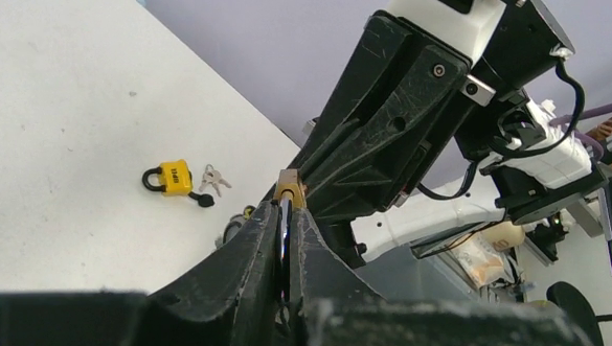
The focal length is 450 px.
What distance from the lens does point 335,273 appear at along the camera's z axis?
89 millimetres

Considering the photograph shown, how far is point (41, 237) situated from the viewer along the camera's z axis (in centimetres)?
49.8

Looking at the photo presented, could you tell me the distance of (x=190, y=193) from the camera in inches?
25.51

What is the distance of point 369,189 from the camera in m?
0.259

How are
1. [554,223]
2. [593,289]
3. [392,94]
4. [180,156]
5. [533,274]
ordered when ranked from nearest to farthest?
[392,94]
[180,156]
[554,223]
[593,289]
[533,274]

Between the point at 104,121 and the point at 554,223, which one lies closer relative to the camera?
the point at 104,121

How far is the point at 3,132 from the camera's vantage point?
0.527 metres

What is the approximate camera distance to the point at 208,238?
0.643 m

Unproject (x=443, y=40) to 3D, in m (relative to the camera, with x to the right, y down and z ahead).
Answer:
(0.071, -0.069, 0.234)

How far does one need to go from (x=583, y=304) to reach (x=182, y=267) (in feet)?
6.204

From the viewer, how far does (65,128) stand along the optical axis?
0.581m

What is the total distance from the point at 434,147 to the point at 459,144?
0.375 ft

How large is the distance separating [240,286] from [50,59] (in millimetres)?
660

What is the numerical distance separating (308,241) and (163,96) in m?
0.667

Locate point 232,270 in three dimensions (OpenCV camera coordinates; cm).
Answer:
(-1.5, 1.9, 9.0)

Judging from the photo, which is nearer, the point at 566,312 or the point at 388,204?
the point at 388,204

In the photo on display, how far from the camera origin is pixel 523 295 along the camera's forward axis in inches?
107.55

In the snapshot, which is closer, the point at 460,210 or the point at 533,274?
the point at 460,210

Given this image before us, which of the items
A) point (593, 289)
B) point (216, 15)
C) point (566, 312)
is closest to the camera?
point (216, 15)

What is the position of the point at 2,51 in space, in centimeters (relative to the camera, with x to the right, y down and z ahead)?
(-39.4, -15.7, 57.4)

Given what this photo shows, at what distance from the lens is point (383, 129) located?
0.737ft

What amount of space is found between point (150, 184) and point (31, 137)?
6.01 inches

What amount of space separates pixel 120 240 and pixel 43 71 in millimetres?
257
